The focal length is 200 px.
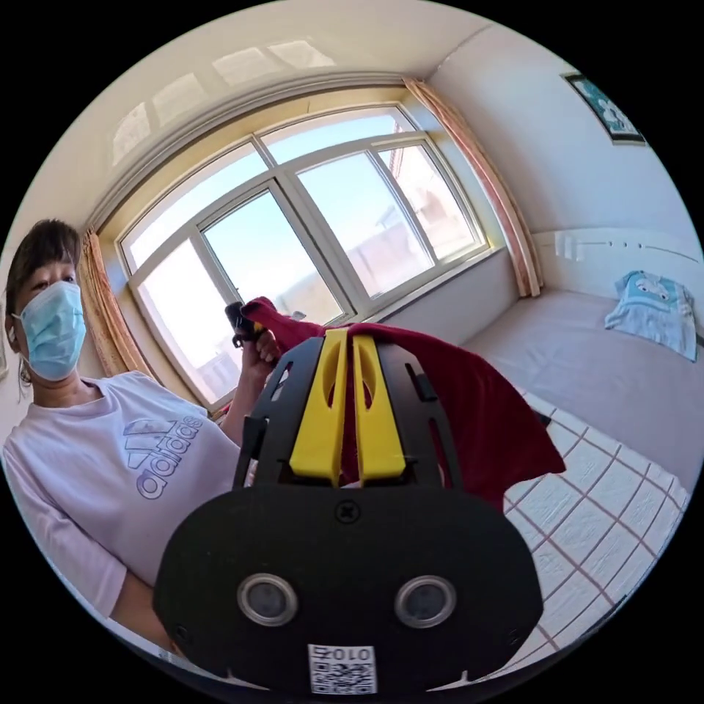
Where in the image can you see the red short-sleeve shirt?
[490, 429]

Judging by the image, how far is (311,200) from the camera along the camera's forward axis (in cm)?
115.8

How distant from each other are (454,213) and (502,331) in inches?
43.18

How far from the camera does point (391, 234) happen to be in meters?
1.345

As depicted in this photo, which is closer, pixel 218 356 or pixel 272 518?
pixel 272 518

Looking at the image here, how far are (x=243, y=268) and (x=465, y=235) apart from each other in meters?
1.832

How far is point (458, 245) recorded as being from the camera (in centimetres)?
145.6

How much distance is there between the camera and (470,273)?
1277mm

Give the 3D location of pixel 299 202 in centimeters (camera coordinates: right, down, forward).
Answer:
(-35.7, -108.9, 114.7)

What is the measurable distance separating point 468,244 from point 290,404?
2.040 metres

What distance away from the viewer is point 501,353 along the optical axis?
1104 millimetres

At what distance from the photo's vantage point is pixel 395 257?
1389mm

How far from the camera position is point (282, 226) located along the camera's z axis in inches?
47.30

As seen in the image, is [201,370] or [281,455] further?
[201,370]

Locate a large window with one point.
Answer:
(315, 235)

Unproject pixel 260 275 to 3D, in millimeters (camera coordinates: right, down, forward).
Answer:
(-625, -579, 1265)

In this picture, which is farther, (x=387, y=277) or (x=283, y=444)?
(x=387, y=277)

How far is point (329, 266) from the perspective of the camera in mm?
1310

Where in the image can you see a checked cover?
(602,513)

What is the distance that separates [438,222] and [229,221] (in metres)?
1.633
